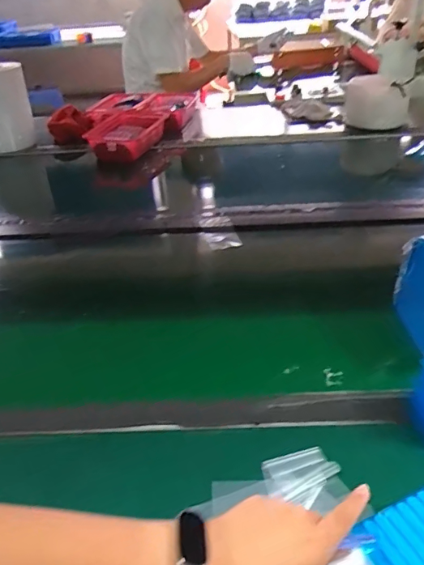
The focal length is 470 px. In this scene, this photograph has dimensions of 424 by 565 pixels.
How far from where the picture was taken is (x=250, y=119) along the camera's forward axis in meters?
1.589

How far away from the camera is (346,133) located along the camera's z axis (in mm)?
1332

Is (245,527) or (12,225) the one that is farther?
(12,225)

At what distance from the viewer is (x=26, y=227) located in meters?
0.874

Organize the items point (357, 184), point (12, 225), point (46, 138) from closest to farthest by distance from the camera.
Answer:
point (12, 225) < point (46, 138) < point (357, 184)

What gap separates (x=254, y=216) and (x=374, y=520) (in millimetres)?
586

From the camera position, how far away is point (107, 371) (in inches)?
27.10

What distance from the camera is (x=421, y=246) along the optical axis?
1.794 feet

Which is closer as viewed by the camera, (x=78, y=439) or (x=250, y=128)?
(x=78, y=439)

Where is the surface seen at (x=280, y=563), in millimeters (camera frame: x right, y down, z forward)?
(47, 197, 327)

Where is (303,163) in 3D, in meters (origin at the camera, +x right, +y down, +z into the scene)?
(0.261, -0.340, 1.359)

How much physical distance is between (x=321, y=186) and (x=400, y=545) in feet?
3.742

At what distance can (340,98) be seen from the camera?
1.547 m

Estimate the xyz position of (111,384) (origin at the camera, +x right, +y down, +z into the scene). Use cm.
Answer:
(-15.0, 15.3, 69.4)

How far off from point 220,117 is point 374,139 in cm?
55.1

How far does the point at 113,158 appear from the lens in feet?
3.855

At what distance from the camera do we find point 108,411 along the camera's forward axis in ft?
1.642

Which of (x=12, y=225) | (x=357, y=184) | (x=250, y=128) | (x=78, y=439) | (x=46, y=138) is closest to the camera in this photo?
(x=78, y=439)

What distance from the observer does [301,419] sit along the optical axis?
49.1 centimetres

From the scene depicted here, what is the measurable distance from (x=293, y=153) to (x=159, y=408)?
1.017 meters

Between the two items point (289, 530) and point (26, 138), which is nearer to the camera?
point (289, 530)

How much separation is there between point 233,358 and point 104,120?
0.837 meters

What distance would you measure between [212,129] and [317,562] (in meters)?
1.477
